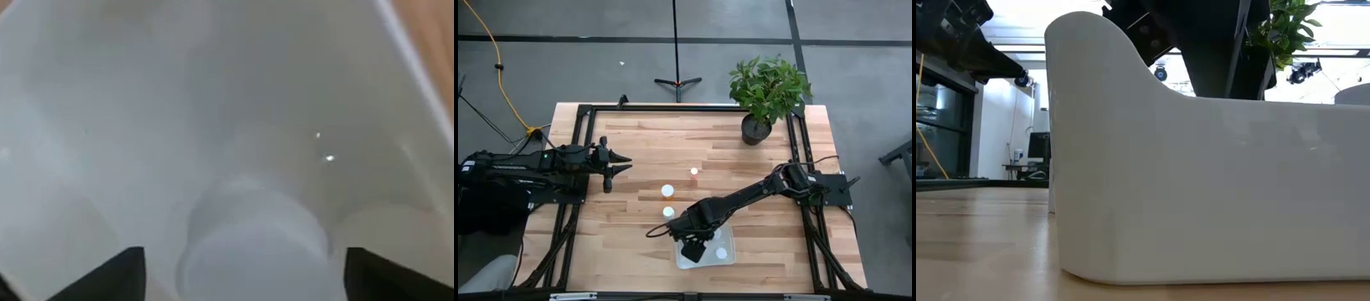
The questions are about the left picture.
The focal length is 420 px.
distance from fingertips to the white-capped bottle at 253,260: 0.6 in
